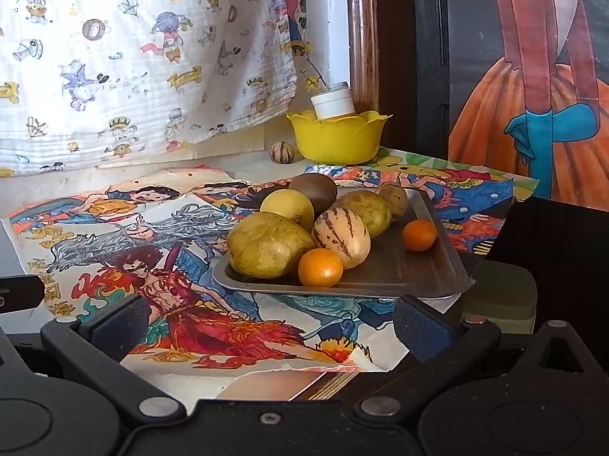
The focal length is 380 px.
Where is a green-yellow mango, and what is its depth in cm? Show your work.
Position in the image: (269, 245)
Opposite edges: (237, 223), (293, 270)
Span in the image = √((293 − 237)² + (270 − 223)²) = 73 px
True span ≈ 5.7 cm
Depth = focal length × true span / span in the image = 380 × 5.7 / 73 = 29.7 cm
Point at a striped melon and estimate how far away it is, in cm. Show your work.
Position in the image: (341, 235)
Opposite edges: (322, 213), (367, 257)
Span in the image = √((367 − 322)² + (257 − 213)²) = 63 px
True span ≈ 5.2 cm
Depth = focal length × true span / span in the image = 380 × 5.2 / 63 = 31.4 cm
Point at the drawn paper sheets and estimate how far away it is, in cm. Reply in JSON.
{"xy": [176, 257], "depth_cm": 33.3}
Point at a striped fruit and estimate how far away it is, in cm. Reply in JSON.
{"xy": [281, 153], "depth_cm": 77.0}
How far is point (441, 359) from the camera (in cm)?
6.9
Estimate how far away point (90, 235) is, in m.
0.385
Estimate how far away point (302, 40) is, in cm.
80.9
